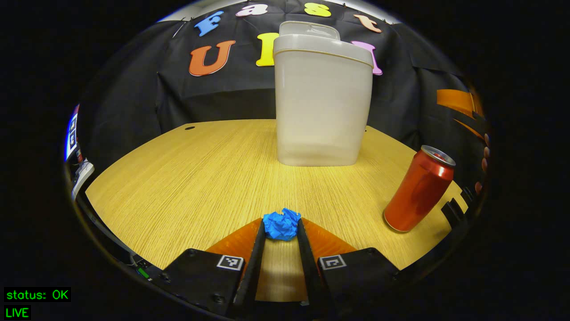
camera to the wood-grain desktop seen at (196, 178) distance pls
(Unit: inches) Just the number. 8.7
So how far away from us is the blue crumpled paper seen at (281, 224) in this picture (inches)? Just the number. 5.2
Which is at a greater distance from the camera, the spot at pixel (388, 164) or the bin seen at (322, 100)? spot at pixel (388, 164)
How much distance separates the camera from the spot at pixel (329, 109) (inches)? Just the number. 8.2
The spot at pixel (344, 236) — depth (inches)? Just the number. 5.2
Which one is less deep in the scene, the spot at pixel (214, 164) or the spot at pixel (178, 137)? spot at pixel (214, 164)
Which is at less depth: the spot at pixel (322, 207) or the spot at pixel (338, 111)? spot at pixel (322, 207)
